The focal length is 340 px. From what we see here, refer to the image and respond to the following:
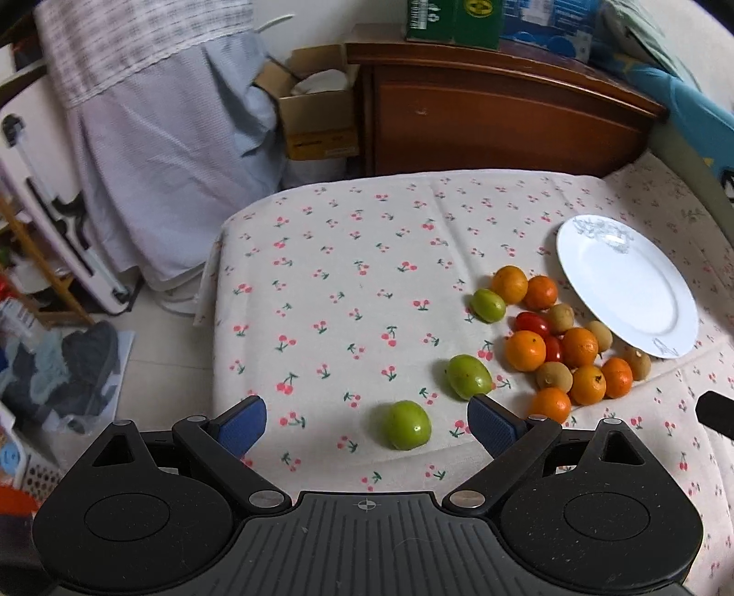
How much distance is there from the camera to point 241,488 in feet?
0.21

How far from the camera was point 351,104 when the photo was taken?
495 millimetres

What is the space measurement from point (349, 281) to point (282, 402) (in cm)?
12.5

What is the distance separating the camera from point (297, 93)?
0.61 metres

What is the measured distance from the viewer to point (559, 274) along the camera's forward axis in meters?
0.31

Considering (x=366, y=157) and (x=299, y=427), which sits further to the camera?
(x=366, y=157)

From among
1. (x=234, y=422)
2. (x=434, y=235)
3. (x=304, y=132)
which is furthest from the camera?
(x=304, y=132)

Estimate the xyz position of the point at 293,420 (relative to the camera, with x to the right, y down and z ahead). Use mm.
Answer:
(-52, 73, 230)

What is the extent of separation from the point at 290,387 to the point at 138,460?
7.16 inches

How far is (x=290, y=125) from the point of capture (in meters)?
0.52

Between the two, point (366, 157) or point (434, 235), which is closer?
point (434, 235)

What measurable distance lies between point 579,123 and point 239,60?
53.4 centimetres

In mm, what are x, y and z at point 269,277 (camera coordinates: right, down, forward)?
(-91, -37, 309)

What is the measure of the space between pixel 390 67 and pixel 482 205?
0.21 meters

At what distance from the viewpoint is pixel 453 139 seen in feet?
1.39

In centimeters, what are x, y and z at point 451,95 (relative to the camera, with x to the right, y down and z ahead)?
(10.9, -28.8, 36.8)

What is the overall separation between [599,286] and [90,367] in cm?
85.7

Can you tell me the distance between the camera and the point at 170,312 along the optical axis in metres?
0.71

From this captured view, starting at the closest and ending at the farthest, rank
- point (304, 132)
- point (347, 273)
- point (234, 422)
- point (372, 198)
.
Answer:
point (234, 422)
point (347, 273)
point (372, 198)
point (304, 132)

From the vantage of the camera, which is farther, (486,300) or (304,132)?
(304,132)

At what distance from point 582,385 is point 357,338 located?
18.3cm

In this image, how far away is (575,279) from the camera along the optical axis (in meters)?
0.29

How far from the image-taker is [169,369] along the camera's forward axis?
2.057 feet
